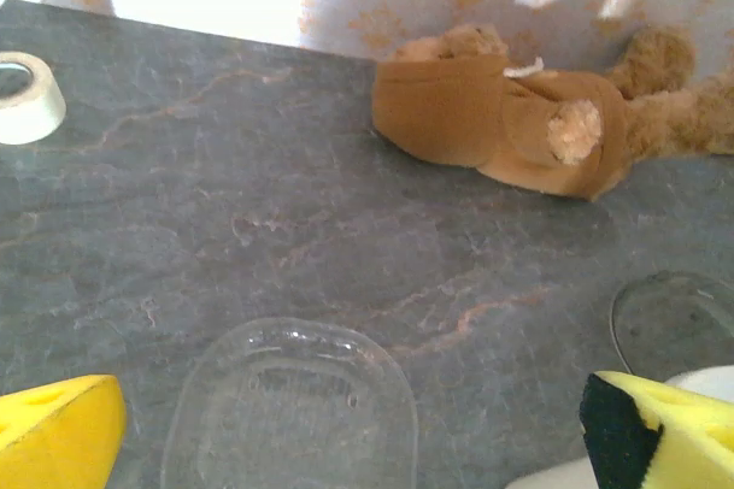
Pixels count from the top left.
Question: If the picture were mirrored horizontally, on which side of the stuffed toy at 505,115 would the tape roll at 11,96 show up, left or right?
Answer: Right

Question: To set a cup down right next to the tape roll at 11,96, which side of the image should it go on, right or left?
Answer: Left

